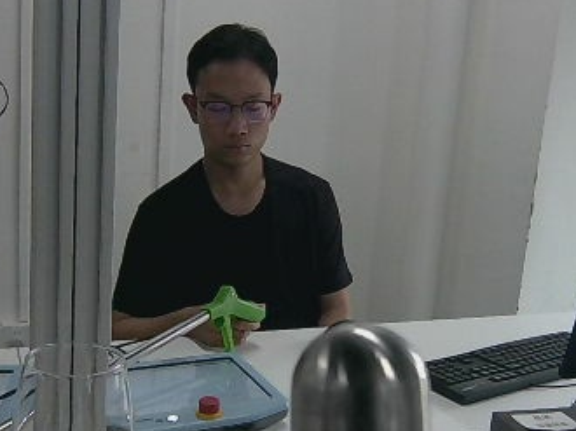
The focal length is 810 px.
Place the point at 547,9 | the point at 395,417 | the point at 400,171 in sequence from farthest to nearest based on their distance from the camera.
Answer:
the point at 400,171 → the point at 547,9 → the point at 395,417

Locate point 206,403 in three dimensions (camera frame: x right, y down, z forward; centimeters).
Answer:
(-10.7, 24.9, 106.5)

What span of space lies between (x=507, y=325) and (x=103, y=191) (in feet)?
3.94

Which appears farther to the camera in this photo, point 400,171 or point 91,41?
point 400,171

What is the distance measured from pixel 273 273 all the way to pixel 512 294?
1024 mm

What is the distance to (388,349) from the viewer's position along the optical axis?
0.406 ft

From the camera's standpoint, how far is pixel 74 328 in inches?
25.50

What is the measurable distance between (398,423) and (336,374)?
0.039ft

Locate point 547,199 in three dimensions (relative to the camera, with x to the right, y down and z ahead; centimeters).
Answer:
(76.3, -4.6, 237.7)

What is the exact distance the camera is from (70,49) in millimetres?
607

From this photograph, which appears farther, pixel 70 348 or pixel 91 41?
pixel 91 41

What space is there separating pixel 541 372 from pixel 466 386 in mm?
167

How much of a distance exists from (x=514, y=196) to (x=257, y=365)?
1345mm

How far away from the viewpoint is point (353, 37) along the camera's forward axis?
280.7 centimetres

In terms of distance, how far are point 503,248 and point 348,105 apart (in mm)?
766

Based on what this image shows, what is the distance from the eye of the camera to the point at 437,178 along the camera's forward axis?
2674 mm

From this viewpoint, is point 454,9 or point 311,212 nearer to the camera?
point 311,212

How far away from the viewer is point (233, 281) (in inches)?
66.24

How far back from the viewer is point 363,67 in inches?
111.82

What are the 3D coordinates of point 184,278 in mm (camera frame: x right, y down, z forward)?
(-212, 129, 1663)

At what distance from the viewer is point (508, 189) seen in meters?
2.44

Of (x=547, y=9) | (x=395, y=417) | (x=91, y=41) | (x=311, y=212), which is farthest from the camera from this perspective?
(x=547, y=9)

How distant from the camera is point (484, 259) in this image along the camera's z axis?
2.53 metres
